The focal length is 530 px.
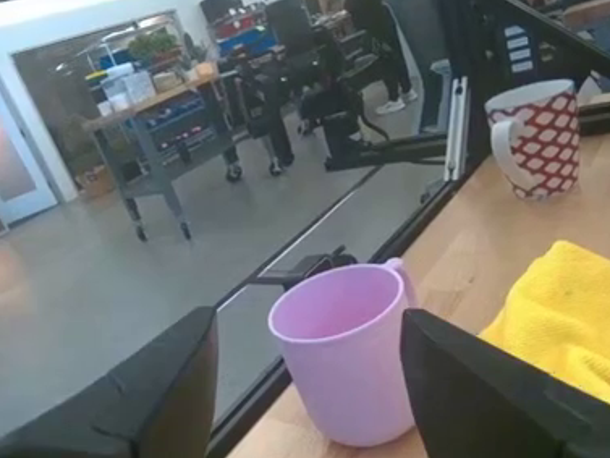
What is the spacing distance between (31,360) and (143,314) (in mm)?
601

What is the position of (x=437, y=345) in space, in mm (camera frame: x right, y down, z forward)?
(22, 20, 91)

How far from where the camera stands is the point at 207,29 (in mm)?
5119

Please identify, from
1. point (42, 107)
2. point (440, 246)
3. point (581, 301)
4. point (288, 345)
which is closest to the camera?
point (288, 345)

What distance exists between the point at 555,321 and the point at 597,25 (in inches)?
75.36

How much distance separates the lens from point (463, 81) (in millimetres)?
755

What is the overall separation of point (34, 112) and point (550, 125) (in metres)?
5.126

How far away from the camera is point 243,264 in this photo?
2771mm

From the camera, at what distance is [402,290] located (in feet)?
1.065

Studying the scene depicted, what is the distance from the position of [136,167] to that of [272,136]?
1.070 meters

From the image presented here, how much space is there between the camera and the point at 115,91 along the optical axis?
3.586 metres

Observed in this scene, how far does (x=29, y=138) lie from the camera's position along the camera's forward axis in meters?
4.747

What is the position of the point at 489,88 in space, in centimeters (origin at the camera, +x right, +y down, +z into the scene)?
(25.6, -19.6, 76.4)

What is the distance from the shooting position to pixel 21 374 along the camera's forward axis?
2429 millimetres

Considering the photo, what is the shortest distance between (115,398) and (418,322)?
58 mm

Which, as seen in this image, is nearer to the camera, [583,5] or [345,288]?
[345,288]

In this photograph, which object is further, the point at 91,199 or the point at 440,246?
the point at 91,199

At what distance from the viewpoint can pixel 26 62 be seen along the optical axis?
4704 mm

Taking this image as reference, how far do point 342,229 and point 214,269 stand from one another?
754 mm

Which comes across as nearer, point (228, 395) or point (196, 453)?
point (196, 453)

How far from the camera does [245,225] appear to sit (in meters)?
3.341

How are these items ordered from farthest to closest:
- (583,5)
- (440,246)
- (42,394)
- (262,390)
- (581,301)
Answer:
(42,394) → (583,5) → (440,246) → (262,390) → (581,301)

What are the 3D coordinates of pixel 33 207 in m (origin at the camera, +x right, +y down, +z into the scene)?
(-2.566, -0.199, 4.814)
